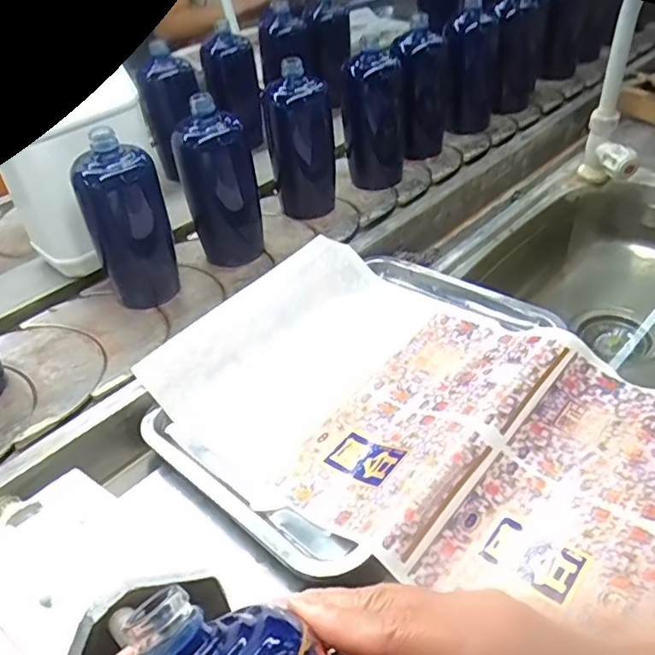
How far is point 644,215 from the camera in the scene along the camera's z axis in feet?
2.790

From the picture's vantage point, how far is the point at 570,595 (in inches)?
15.44

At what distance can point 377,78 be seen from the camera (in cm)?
79.1

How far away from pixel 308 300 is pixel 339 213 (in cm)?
20.5

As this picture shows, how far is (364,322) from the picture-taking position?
63.8 centimetres

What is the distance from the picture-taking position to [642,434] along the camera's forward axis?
0.480 metres

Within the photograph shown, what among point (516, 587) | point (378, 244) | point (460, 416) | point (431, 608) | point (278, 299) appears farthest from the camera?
point (378, 244)

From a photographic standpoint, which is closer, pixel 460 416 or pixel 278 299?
pixel 460 416

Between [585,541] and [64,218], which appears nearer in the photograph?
[585,541]

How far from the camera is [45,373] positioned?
60.9 cm

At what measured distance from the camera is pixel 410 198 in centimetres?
82.5

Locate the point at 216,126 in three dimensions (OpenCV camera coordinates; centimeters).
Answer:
(-12.2, -22.2, 66.7)

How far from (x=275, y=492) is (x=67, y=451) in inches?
7.28

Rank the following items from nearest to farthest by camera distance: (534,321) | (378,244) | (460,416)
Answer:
1. (460,416)
2. (534,321)
3. (378,244)

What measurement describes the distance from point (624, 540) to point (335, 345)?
1.009 ft

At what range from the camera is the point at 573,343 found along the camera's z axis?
0.549 meters

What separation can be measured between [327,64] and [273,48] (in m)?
0.114

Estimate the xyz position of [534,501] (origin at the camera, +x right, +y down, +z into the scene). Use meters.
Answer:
(0.155, 0.130, 0.451)

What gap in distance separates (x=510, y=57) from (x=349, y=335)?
647 millimetres

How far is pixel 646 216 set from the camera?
2.781 ft

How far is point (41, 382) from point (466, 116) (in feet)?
2.515

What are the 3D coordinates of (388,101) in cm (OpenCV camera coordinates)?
(8.1, -30.0, 80.1)

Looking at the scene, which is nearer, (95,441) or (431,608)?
(431,608)
